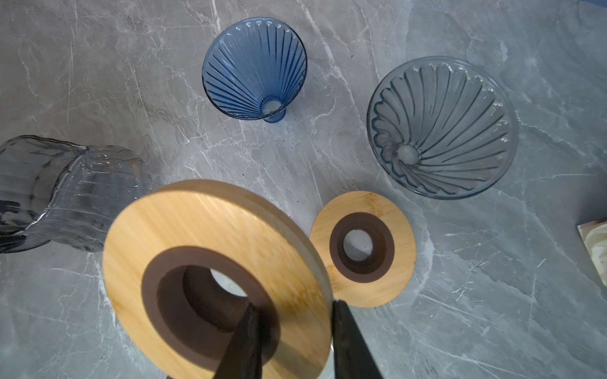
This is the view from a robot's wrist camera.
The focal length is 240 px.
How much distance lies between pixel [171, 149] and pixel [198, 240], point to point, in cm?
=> 24.6 centimetres
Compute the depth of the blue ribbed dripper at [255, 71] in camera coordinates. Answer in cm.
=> 25.2 centimetres
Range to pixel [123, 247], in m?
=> 0.096 metres
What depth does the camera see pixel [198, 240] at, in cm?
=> 8.6 centimetres
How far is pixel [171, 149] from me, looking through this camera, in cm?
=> 28.9 centimetres
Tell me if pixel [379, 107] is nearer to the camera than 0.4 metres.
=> yes
